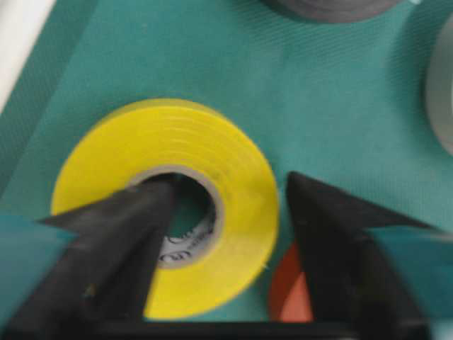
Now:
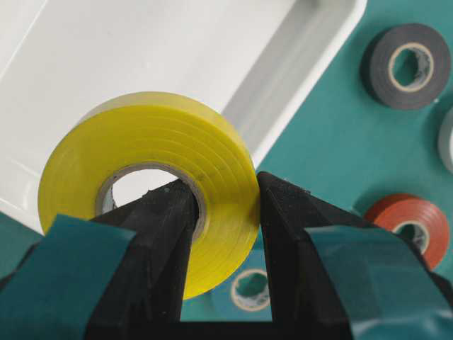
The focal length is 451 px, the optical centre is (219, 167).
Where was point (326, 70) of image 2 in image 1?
out of view
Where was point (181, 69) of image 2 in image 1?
out of view
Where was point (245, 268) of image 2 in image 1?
out of view
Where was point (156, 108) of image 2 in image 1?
moved
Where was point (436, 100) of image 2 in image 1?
out of view
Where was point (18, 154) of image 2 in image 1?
out of view
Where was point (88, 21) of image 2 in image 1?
out of view
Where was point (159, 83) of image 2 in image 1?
out of view
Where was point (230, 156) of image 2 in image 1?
moved
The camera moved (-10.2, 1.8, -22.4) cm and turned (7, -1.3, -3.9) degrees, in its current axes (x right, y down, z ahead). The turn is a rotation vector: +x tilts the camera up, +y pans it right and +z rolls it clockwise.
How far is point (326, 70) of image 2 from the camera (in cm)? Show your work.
Same point in image 1: out of view, so can't triangulate
Estimated depth ≈ 36.3 cm
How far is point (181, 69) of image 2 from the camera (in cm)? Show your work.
Same point in image 1: out of view, so can't triangulate
Estimated depth ≈ 35.4 cm
